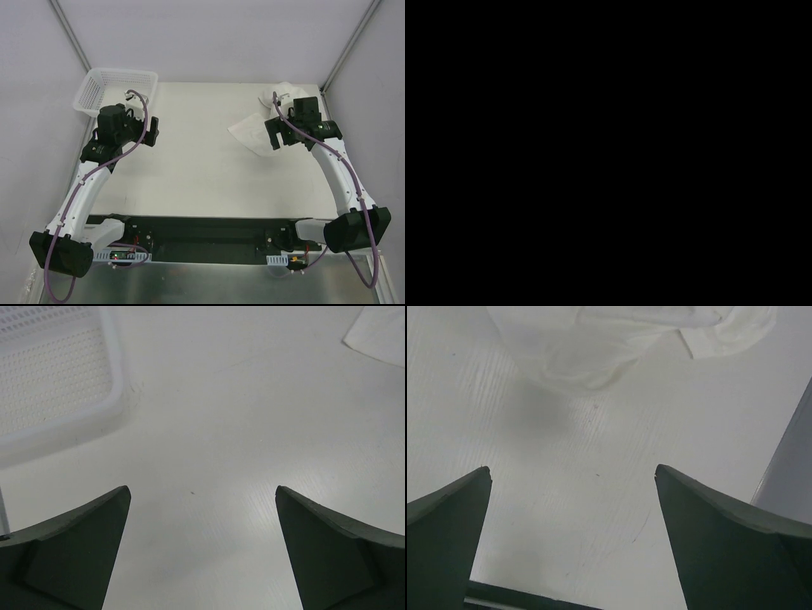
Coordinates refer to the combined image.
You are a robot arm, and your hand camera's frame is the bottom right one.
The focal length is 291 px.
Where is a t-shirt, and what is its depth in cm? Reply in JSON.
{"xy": [619, 313], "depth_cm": 32.6}
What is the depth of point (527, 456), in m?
0.34
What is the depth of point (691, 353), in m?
0.35
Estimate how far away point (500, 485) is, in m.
0.34
